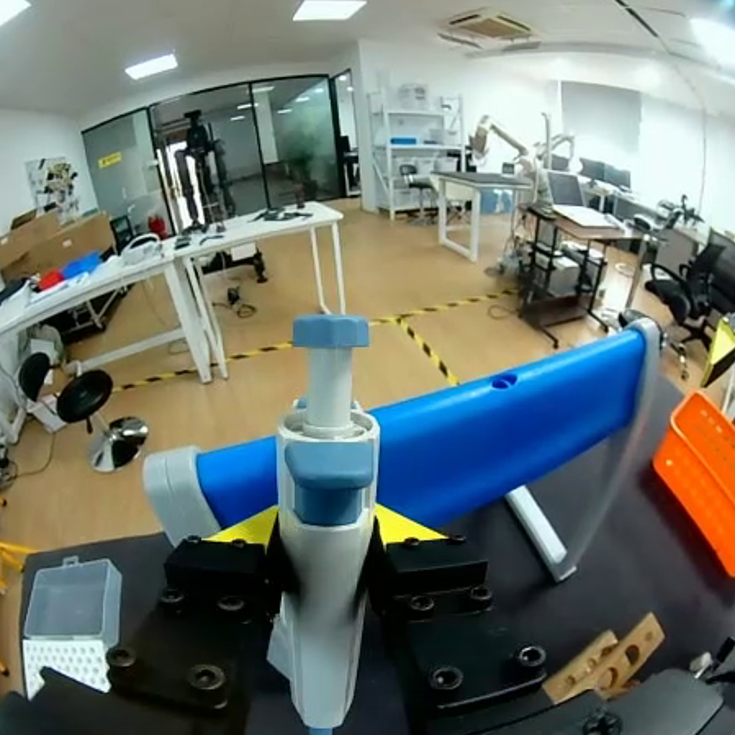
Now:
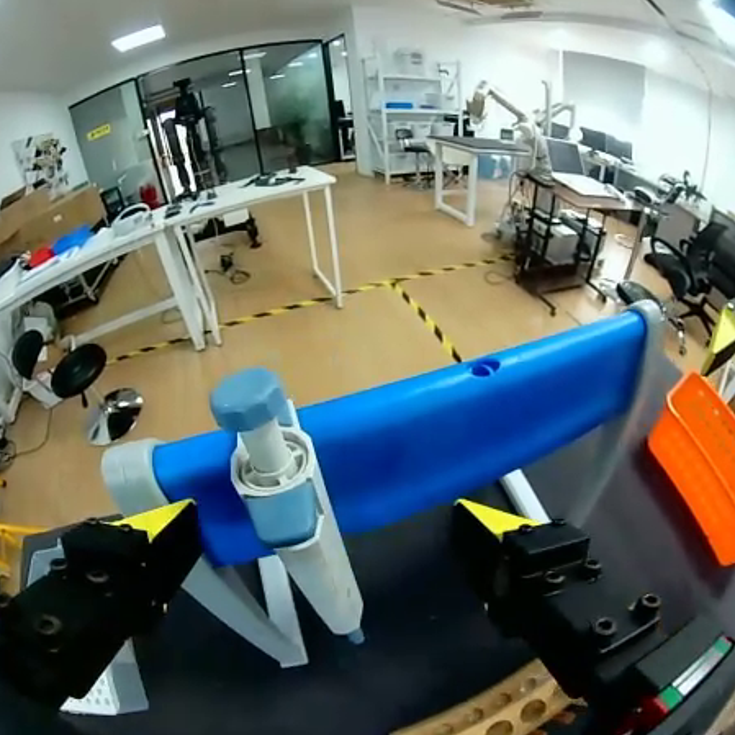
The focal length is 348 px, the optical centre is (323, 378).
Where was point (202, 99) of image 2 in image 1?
[211, 131]
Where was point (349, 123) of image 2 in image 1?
[354, 159]
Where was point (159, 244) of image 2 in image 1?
[168, 275]
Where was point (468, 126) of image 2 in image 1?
[471, 161]
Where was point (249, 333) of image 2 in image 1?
[255, 366]
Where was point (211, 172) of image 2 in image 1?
[220, 205]
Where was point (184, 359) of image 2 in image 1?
[189, 391]
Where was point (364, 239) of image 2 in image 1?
[369, 276]
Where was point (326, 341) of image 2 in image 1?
hidden
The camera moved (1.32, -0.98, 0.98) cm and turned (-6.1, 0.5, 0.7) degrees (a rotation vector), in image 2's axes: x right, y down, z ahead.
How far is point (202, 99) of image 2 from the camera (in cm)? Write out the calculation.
Same point in image 1: (211, 131)
Lens distortion: too large to triangulate
Estimated depth ≈ 358.7 cm
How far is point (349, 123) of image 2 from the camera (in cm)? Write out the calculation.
Same point in image 1: (354, 159)
Lens distortion: too large to triangulate
Estimated depth ≈ 436.2 cm
